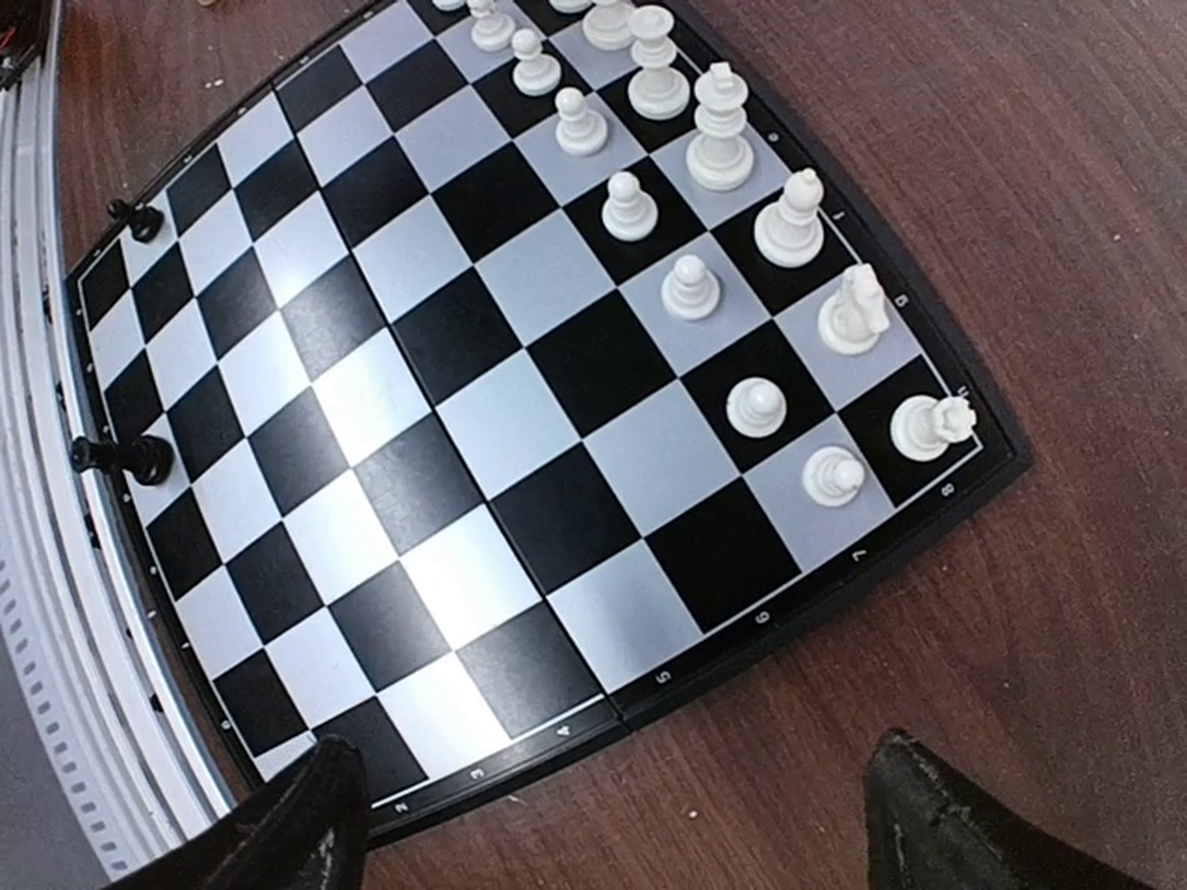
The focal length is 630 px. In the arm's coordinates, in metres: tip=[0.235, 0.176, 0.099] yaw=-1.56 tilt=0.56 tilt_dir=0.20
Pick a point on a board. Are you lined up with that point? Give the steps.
Board: pixel (464, 529)
Going straight down, the gripper lands at: (645, 674)
Offset right in the picture ≈ -0.051 m
Offset up in the picture ≈ 0.042 m
Picture right, in the arm's axes = (cos(yaw), sin(yaw)) = (cos(-1.56), sin(-1.56)) = (0.011, -1.000)
Picture up, in the arm's axes = (-sin(yaw), cos(yaw)) = (1.000, 0.011)
Move = offset right · picture right + offset up · picture up = -0.051 · (0.011, -1.000) + 0.042 · (1.000, 0.011) = (0.041, 0.051) m
Target = tip + move = (0.235, 0.176) + (0.041, 0.051) = (0.276, 0.227) m
Distance to move = √(0.041² + 0.051²) = 0.065 m
Lined up (within 0.02 m)? 0.065 ≥ 0.02, so no
